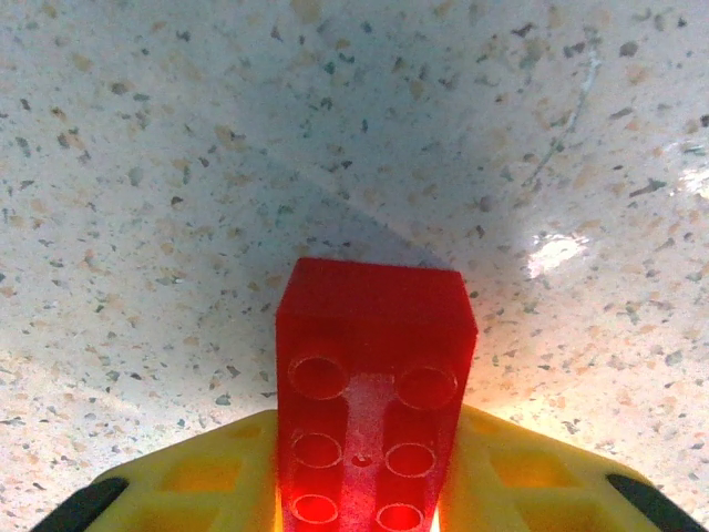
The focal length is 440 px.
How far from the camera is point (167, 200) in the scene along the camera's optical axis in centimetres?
8.0

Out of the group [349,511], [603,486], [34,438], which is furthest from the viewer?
[34,438]

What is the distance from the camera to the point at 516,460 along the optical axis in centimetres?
7.0

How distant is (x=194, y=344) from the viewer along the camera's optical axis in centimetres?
9.6

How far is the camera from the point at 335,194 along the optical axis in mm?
77

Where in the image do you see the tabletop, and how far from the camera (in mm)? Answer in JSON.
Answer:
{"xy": [166, 166], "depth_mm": 78}

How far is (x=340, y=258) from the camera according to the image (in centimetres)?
8.3

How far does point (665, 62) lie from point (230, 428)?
93 millimetres

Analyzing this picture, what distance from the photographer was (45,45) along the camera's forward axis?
7.0 cm

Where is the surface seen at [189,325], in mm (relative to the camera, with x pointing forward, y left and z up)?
(93, 36, -12)

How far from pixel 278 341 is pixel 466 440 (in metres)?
0.037

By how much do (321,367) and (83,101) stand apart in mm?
61

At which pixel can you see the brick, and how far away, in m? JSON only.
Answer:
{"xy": [374, 366], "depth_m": 0.069}

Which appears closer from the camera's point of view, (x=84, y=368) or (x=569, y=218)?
(x=569, y=218)

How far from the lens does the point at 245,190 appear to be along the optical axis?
7.8 centimetres

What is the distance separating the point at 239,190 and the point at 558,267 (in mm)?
60

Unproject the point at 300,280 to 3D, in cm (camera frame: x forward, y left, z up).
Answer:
(7.6, 1.0, -0.2)

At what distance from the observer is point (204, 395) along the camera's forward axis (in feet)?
0.336

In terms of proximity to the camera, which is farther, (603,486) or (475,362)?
(475,362)
